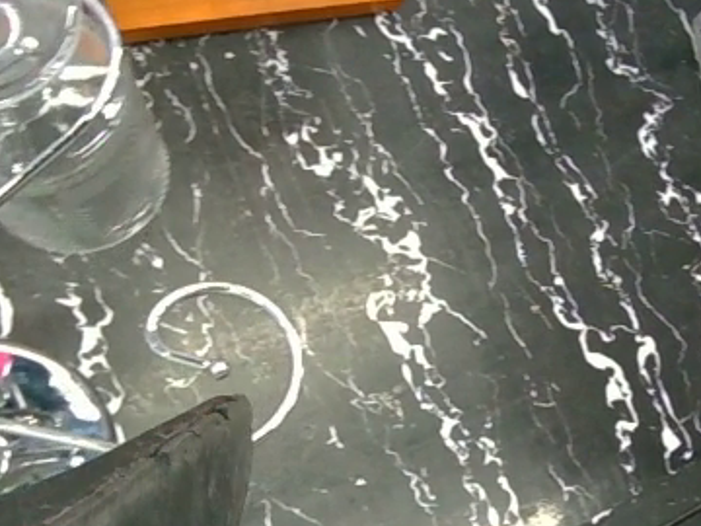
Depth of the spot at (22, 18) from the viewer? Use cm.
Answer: I'd estimate 26 cm.
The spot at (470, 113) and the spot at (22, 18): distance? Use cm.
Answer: roughly 46 cm
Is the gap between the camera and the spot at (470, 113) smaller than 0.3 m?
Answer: no
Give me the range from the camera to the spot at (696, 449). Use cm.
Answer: About 64 cm.
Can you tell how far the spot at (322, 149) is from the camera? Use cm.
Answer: 64 cm from the camera.
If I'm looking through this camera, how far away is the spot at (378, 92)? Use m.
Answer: The camera is 0.66 m from the spot at (378, 92).
